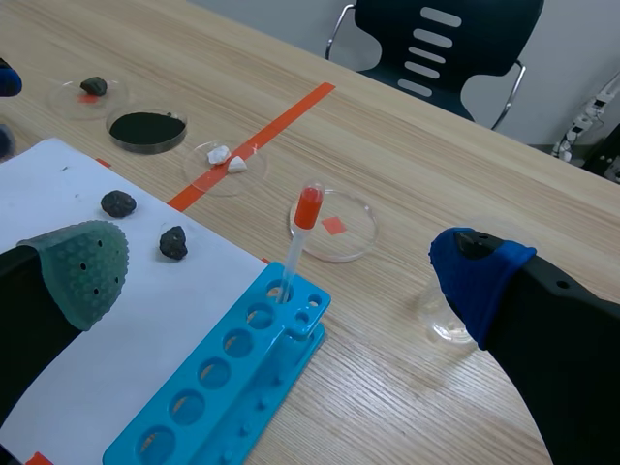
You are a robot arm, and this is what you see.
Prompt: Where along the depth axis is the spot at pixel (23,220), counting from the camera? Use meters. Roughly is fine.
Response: 0.34m

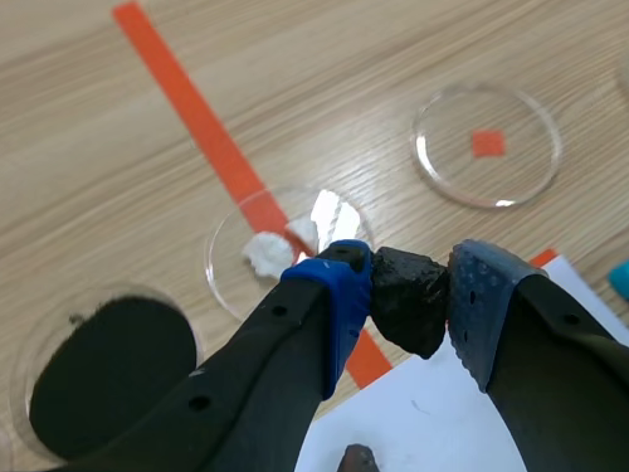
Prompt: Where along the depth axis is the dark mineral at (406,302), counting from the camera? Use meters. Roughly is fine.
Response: 0.14m

